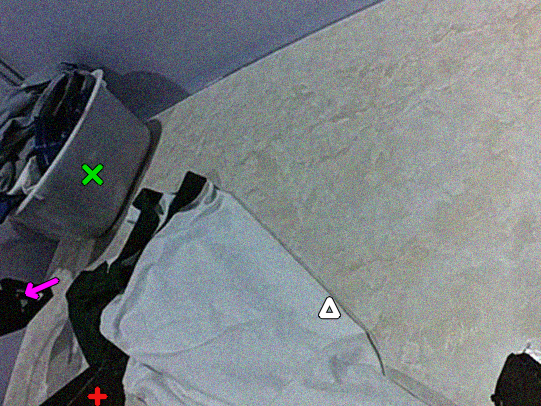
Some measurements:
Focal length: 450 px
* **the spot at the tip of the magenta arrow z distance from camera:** 56.2 centimetres
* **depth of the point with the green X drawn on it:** 65.8 centimetres
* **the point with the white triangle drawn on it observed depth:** 35.2 centimetres
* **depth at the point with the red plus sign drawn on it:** 8.9 centimetres
